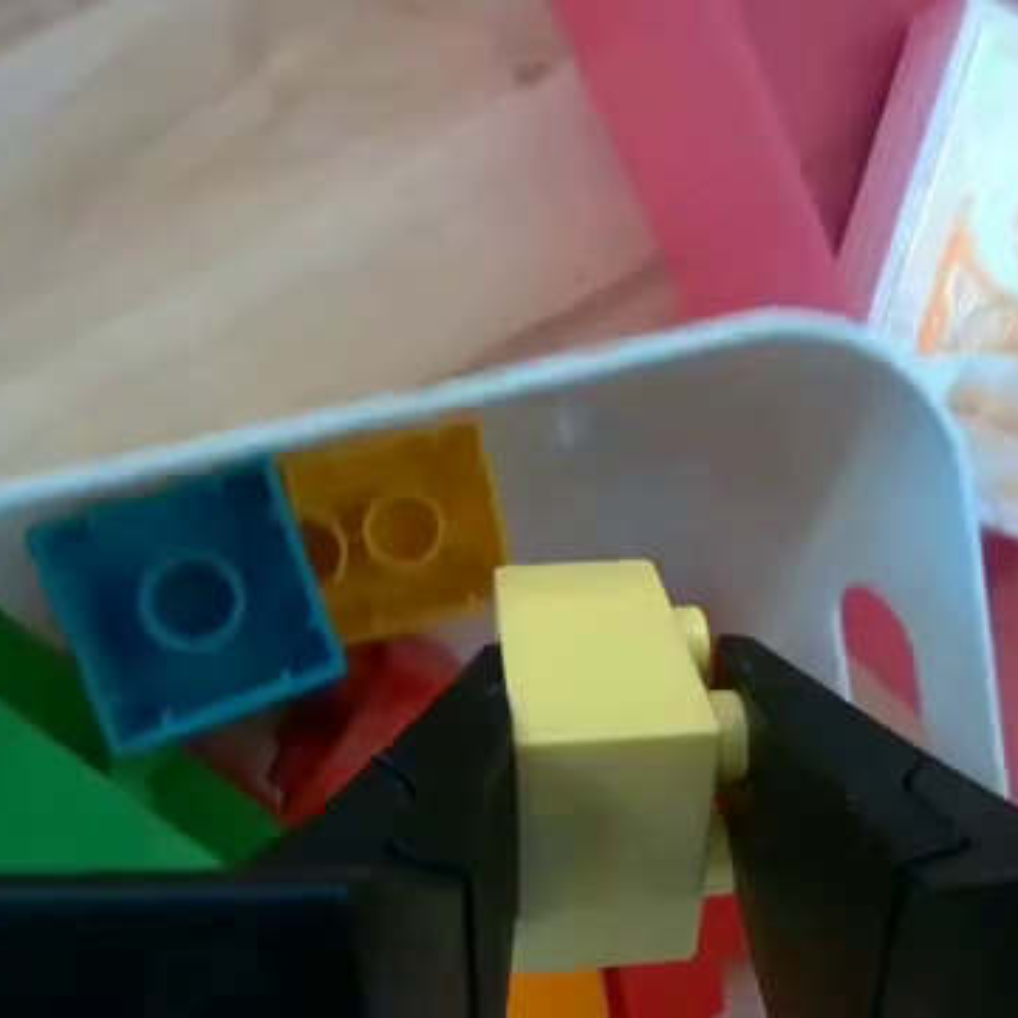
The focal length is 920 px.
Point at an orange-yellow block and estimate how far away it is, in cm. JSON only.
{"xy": [394, 499], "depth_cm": 14.6}
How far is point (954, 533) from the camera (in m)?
0.110
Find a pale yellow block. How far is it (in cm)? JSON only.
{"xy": [615, 716], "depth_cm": 8.9}
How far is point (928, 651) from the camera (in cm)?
11.9
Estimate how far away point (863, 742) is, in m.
0.077
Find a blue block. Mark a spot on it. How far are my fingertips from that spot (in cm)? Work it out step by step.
Where the fingertips would meet: at (621, 678), depth ~ 11.0 cm
Blue block: at (173, 566), depth ~ 12.2 cm
Ahead = object depth - fingertip depth = 12.2 - 11.0 = 1.2 cm
Right of the fingertips ~ -5.9 cm
Down from the fingertips ~ -1.3 cm
Distance = sqrt(ahead**2 + right**2 + down**2) = sqrt(1.2**2 + (-5.9)**2 + (-1.3)**2) = 6.2 cm
